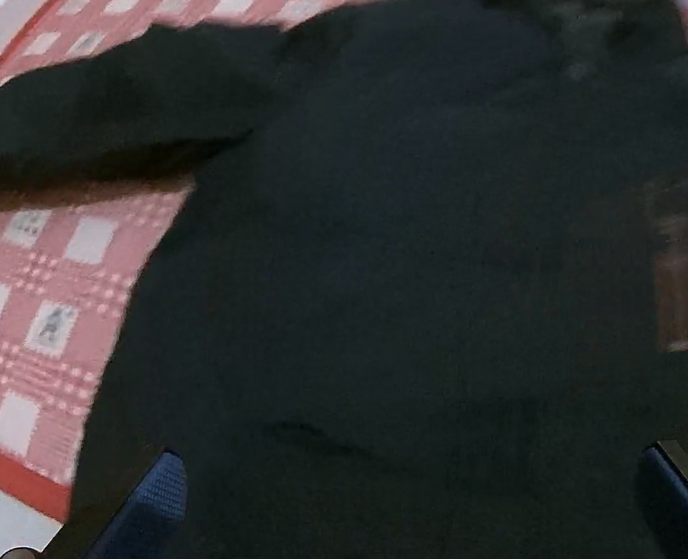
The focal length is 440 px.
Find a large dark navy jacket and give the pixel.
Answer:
(449, 233)

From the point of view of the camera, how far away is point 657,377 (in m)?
0.219

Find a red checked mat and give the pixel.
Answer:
(5, 319)

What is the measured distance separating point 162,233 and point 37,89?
9.08 inches

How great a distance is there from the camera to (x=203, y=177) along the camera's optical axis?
0.317 meters

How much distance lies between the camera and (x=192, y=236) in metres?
0.301

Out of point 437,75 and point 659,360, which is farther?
point 437,75

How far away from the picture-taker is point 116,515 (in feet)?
0.243

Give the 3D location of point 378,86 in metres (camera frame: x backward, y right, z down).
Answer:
(-0.329, 0.023, -0.149)

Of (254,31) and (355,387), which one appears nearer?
(355,387)

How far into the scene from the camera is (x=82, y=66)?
35.8 cm

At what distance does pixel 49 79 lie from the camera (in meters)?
0.357

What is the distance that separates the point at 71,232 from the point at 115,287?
0.241 ft

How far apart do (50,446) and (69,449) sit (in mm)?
18

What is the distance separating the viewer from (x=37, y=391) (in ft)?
0.908

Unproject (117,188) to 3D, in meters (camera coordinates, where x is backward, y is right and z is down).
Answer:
(-0.339, -0.189, -0.073)

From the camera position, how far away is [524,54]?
32.9 centimetres

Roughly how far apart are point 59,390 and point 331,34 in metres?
0.354

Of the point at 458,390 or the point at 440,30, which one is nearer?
the point at 458,390
